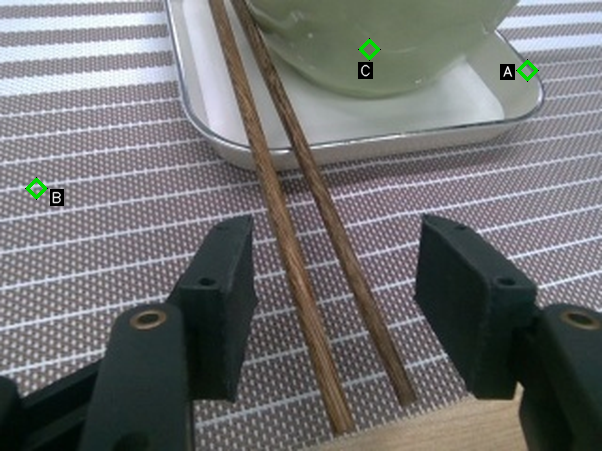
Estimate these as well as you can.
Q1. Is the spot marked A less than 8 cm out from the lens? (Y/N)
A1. N

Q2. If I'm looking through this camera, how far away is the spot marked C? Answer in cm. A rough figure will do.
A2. 15

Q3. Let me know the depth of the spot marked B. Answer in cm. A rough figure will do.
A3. 14

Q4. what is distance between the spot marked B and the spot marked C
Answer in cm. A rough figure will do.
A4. 13

